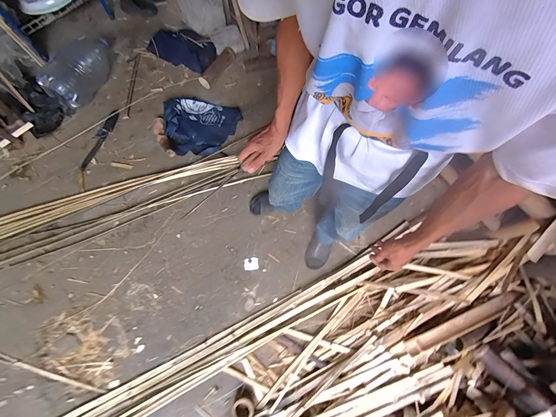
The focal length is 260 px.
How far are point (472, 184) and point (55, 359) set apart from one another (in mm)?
1622

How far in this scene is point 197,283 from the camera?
1261mm

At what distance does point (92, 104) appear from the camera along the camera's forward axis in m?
1.59

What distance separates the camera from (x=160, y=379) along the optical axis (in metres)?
1.12

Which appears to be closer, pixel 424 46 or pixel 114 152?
pixel 424 46

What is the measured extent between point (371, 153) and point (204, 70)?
4.826 ft

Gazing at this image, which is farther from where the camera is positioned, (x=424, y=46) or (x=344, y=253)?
(x=344, y=253)

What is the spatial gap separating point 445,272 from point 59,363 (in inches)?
69.19

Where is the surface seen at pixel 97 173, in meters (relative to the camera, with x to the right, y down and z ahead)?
(-0.986, -0.191, 1.436)

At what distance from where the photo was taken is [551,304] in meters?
1.23

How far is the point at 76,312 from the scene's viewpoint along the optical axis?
1.21 meters

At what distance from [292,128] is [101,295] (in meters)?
1.23

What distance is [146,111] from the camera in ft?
5.20

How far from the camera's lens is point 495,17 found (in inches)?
6.56

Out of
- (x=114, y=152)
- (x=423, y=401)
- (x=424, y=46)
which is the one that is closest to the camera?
(x=424, y=46)

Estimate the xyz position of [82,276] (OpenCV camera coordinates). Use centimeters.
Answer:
(-94.1, 32.5, 126.4)

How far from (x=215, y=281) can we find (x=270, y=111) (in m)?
1.03

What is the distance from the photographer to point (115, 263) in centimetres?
129.2

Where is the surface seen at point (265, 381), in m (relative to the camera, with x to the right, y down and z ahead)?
(-0.052, 0.739, 1.122)

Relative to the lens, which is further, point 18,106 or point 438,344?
point 18,106

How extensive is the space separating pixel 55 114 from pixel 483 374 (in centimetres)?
253.6

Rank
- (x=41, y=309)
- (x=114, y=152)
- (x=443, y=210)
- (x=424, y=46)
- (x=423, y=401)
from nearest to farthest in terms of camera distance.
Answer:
(x=424, y=46)
(x=443, y=210)
(x=423, y=401)
(x=41, y=309)
(x=114, y=152)

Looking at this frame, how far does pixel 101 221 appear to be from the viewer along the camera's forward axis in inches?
52.88
